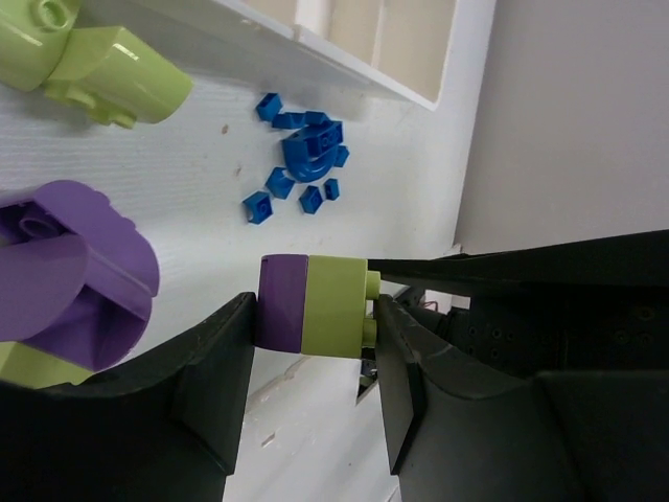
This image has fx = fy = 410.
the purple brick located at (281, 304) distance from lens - 5.4 inches.
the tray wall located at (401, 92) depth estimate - 10.9 inches.
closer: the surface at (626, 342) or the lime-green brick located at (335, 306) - The lime-green brick located at (335, 306).
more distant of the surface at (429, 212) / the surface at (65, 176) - The surface at (429, 212).
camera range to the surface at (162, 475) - 2.7 inches.
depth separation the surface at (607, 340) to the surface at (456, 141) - 18.0 inches.
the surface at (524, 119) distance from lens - 27.0 inches.
